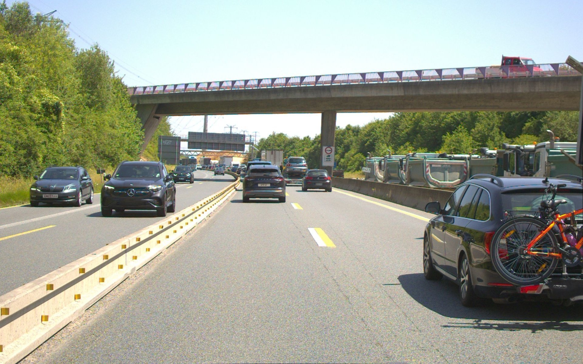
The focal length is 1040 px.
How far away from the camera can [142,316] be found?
34.2 ft

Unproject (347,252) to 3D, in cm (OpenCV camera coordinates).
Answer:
(102, 131, 1848)

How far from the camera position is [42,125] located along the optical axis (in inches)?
2136

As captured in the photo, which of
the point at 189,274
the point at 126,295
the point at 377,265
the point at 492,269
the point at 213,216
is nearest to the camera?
the point at 492,269

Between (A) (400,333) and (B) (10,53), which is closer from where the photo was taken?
(A) (400,333)

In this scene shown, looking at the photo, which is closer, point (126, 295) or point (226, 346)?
point (226, 346)

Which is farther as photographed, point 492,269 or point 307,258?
point 307,258

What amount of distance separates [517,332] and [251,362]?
2.89m

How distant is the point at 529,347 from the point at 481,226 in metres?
2.42

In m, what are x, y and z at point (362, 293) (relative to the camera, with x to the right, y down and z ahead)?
(0.88, 1.39, 12.58)

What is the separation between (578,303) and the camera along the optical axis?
9.37m

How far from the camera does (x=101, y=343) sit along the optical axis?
353 inches

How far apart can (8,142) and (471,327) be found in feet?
135

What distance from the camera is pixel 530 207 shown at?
33.1 ft

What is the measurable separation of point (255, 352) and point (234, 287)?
4535mm

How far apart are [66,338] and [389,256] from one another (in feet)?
31.4

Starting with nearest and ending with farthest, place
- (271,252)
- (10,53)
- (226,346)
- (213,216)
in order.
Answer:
(226,346)
(271,252)
(213,216)
(10,53)

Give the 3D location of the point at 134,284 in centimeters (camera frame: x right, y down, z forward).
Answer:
(-196, 133, 1313)

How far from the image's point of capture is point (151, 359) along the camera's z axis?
8163mm

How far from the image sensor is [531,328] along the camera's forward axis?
993cm

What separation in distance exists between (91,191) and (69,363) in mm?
30683

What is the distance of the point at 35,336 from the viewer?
837 centimetres

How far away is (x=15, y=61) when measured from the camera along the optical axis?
56.5m
